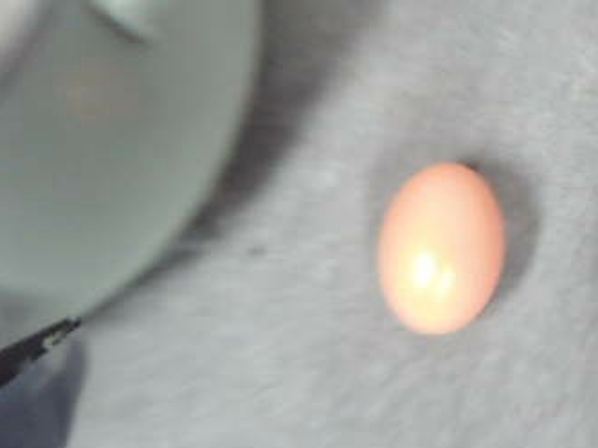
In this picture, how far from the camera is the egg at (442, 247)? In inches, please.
10.4
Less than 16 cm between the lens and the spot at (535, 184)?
no
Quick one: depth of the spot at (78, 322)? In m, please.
0.329
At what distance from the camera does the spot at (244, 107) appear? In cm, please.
31.3
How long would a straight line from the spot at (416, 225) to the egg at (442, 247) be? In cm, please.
1.2
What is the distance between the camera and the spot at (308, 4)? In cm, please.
34.6
